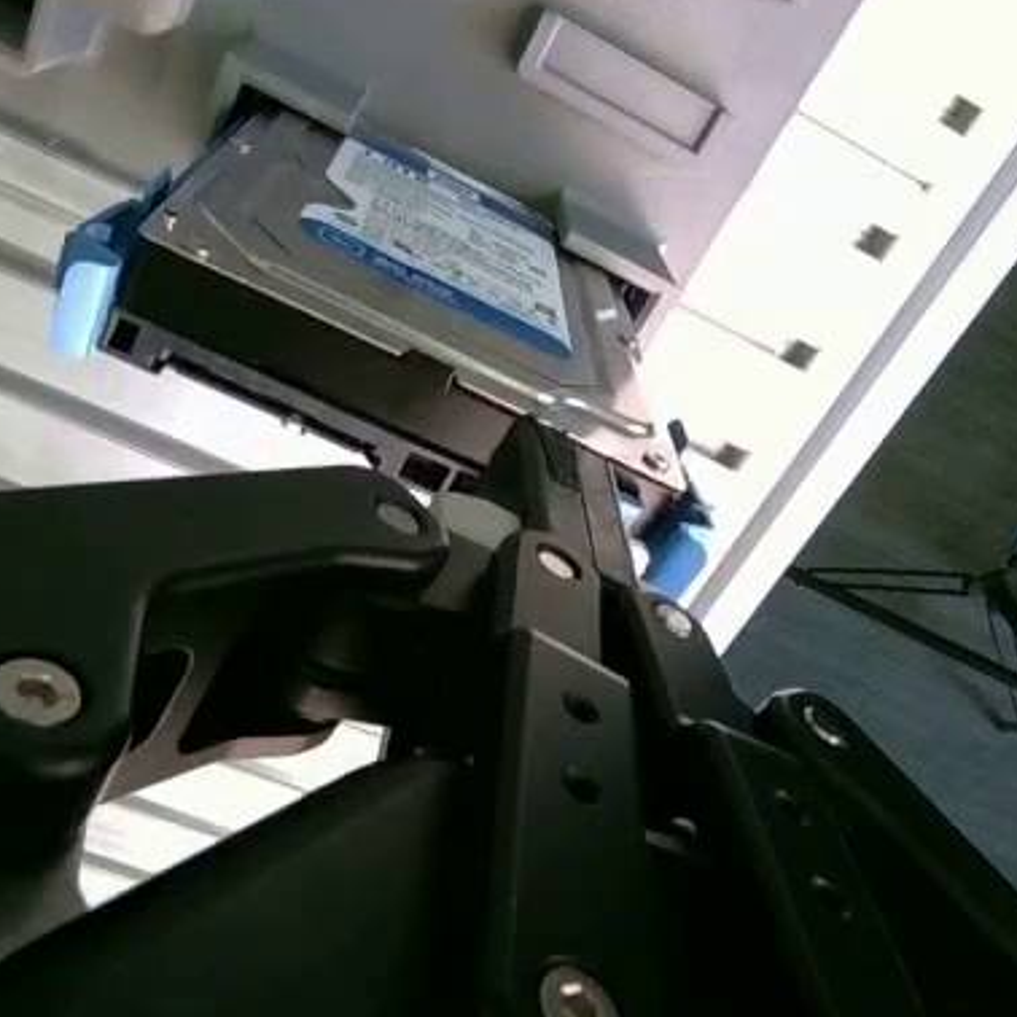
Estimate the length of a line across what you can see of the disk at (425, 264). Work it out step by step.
True size ~ 9.5 cm
Opposite edges: (199, 159), (635, 362)
Apparent size = sqrt((635 - 199)**2 + (362 - 159)**2) = 481 px
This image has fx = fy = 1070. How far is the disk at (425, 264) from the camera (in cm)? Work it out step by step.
Depth = focal length * true size / apparent size = 1070 * 9.5 / 481 = 21.1 cm
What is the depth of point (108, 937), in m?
0.063
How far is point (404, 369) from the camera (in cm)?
17.6
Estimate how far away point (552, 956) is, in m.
0.067
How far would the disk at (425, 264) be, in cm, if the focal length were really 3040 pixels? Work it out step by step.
Depth = focal length * true size / apparent size = 3040 * 9.5 / 481 = 60.0 cm
